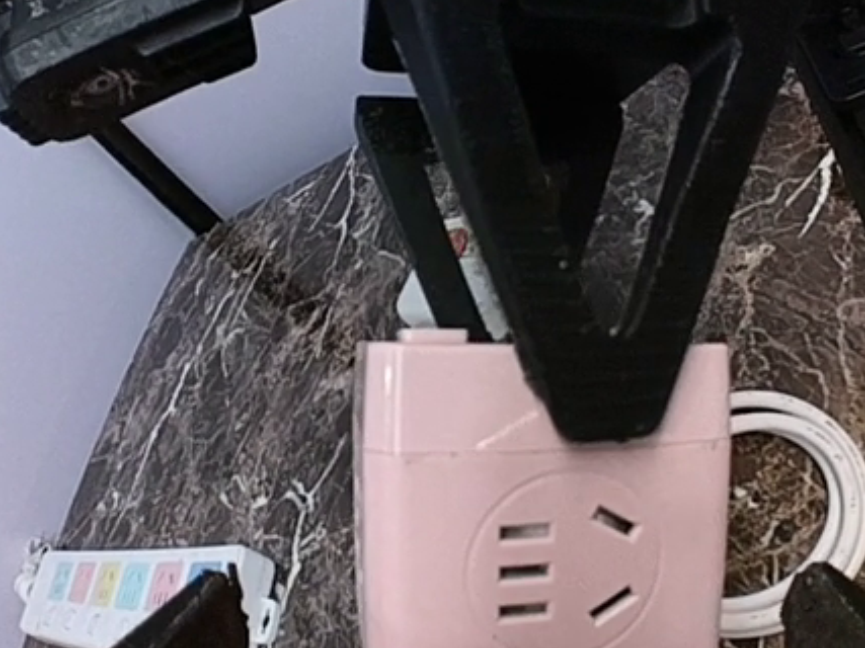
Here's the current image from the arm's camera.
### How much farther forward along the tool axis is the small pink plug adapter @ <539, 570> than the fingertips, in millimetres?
roughly 6 millimetres

